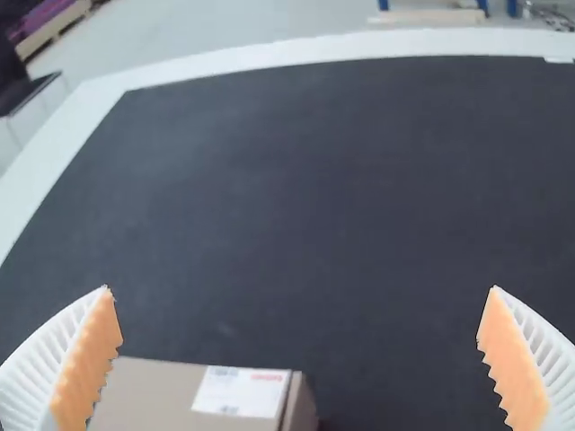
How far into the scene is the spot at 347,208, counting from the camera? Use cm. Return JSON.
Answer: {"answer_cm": 61.3}
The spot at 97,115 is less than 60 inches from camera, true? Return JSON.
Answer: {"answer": true}
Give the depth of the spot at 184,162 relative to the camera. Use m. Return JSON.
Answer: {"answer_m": 0.776}
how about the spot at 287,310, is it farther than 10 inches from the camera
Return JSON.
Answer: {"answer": true}
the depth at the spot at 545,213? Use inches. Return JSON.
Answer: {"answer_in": 20.8}
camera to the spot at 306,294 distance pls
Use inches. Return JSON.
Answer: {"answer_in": 20.9}
